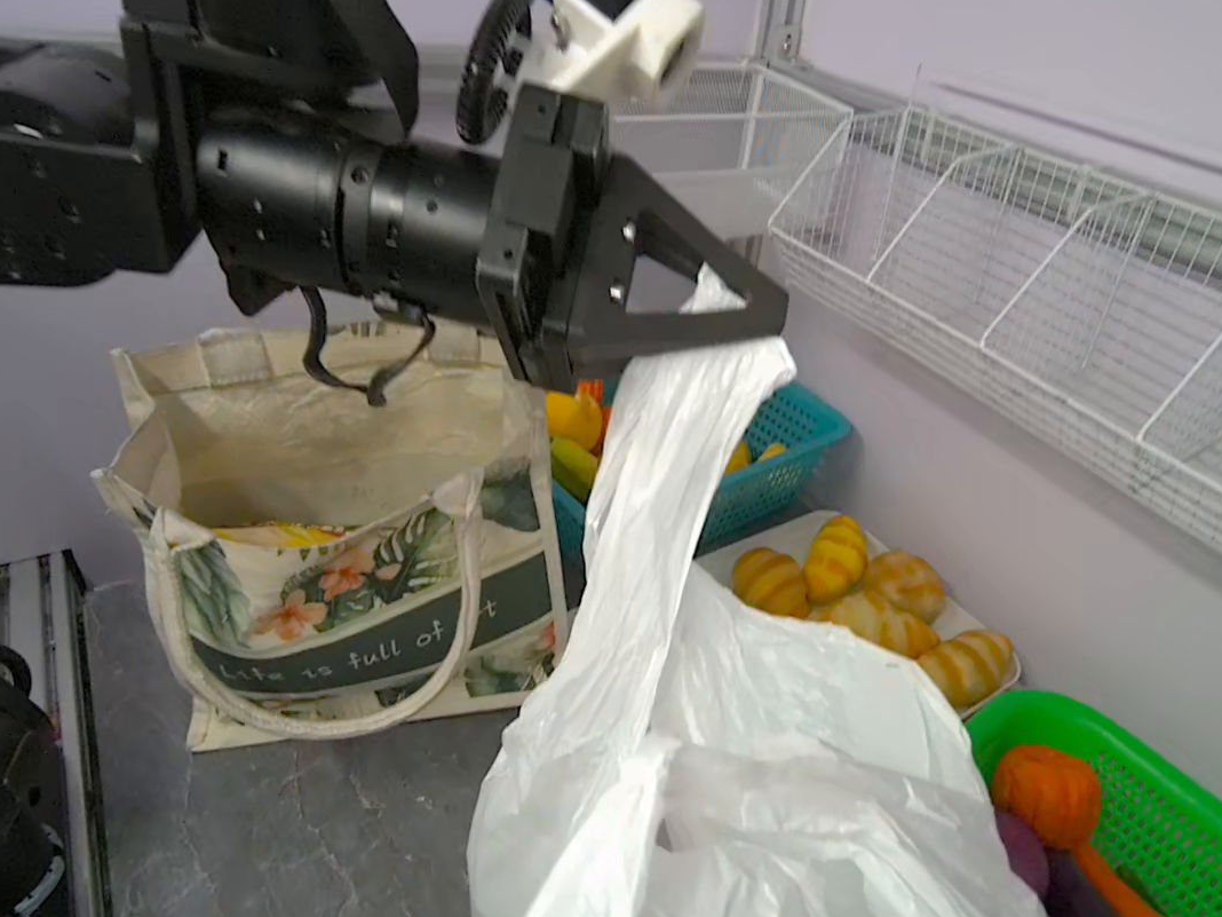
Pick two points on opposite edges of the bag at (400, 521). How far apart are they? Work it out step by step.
True size ≈ 23.9 cm
Opposite edges: (142, 548), (551, 506)
Apparent size = sqrt((551 - 142)^2 + (548 - 506)^2) = 411 px
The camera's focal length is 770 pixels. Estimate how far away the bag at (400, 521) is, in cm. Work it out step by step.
Depth = focal length * true size / apparent size = 770 * 23.9 / 411 = 44.8 cm
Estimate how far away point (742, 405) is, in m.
0.29
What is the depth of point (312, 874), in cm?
52.0
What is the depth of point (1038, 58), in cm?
59.1
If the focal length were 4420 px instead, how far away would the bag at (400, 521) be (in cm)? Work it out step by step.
Depth = focal length * true size / apparent size = 4420 * 23.9 / 411 = 257.0 cm
